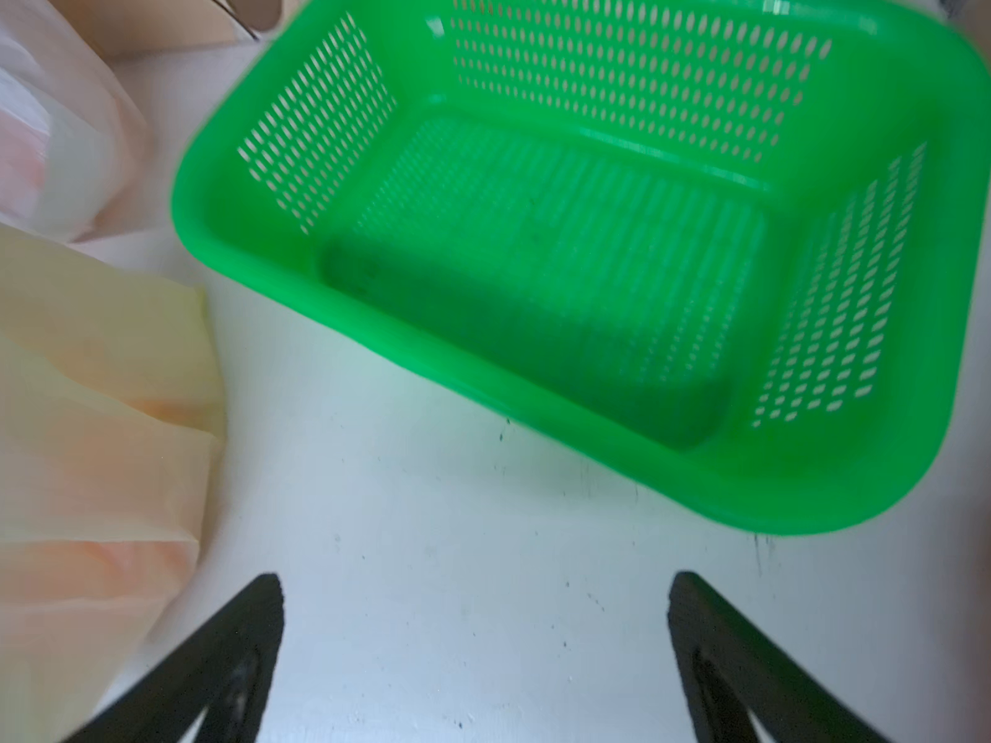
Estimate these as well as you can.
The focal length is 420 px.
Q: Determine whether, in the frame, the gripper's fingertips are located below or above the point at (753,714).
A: above
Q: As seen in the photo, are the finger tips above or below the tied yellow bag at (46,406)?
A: below
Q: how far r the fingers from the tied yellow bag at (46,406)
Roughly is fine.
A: approximately 0.21 m
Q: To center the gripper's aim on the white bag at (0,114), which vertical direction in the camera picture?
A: up
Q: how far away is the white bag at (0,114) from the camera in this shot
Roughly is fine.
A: approximately 0.29 m
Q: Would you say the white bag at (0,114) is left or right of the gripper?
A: left
